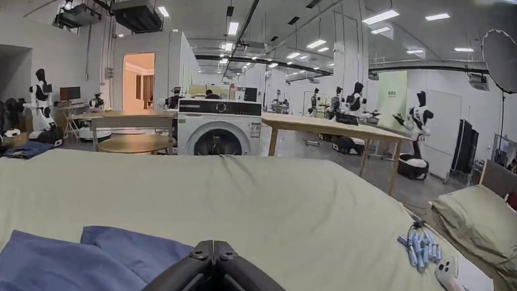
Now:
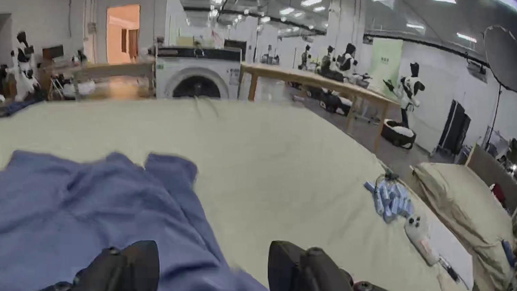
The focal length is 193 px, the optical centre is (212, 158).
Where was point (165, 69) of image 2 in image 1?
[187, 123]
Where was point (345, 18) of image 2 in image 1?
[349, 56]
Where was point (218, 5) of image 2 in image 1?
[228, 53]
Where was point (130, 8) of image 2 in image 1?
[145, 55]
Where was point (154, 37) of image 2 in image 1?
[170, 86]
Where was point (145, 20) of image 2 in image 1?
[160, 68]
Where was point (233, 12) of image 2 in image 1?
[242, 59]
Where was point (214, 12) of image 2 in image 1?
[224, 60]
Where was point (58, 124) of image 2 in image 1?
[81, 179]
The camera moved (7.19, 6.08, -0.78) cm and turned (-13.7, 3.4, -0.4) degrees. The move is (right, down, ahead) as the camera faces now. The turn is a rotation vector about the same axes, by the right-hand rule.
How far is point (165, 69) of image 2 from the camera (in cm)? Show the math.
Same point in image 1: (187, 123)
Lens distortion: too large to triangulate
Depth: about 120.5 cm
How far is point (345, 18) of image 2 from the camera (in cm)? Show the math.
Same point in image 1: (349, 56)
Lens distortion: too large to triangulate
Depth: about 406.0 cm
